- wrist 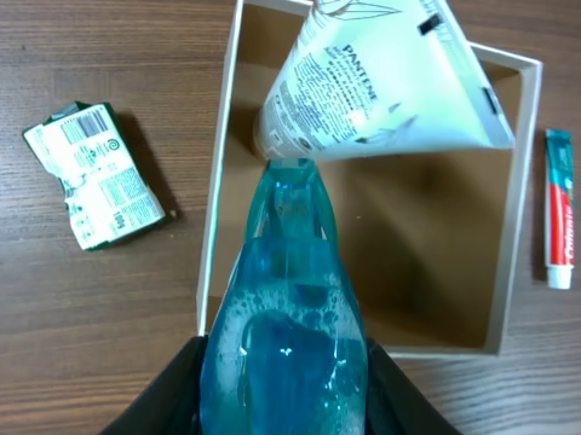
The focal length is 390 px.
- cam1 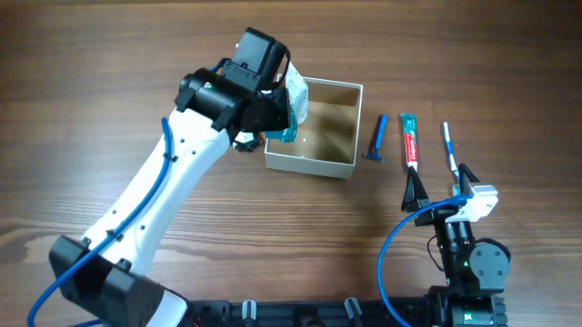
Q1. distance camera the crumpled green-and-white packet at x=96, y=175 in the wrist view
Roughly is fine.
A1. Around 25 centimetres.

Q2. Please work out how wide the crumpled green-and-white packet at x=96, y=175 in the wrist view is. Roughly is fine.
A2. I'd say 5 centimetres.

